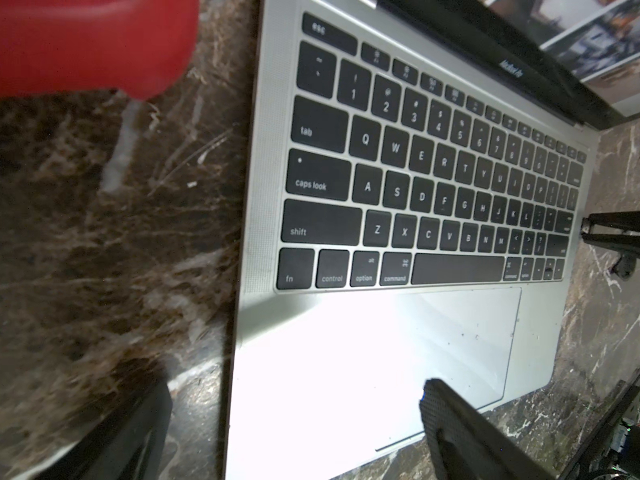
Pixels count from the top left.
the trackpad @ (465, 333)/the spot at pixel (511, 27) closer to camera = spot at pixel (511, 27)
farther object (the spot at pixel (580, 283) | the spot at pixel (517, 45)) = spot at pixel (580, 283)
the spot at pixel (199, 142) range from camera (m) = 0.093
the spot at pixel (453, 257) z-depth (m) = 0.170
